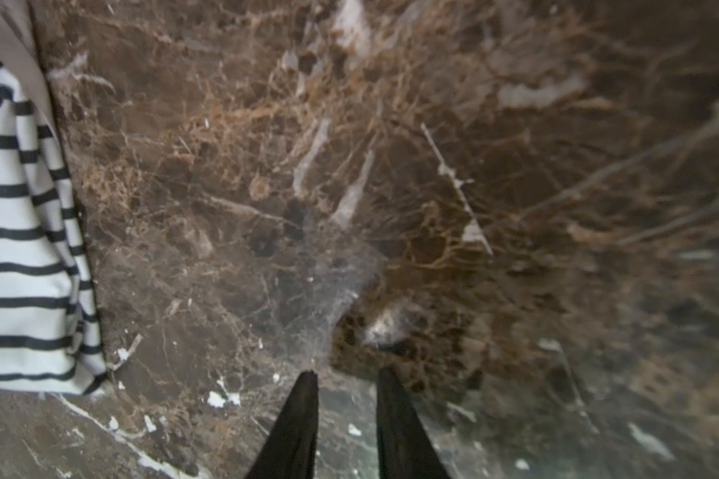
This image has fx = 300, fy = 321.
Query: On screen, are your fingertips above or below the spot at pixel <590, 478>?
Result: The fingertips appear above the spot at pixel <590, 478> in the shot.
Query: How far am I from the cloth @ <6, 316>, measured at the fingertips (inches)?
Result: 7.1in from the fingertips.
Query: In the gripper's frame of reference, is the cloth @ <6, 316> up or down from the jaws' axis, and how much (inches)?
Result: Move the gripper 0.9in down.
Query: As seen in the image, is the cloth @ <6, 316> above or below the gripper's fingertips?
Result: In the image, the cloth @ <6, 316> is above the gripper's fingertips.
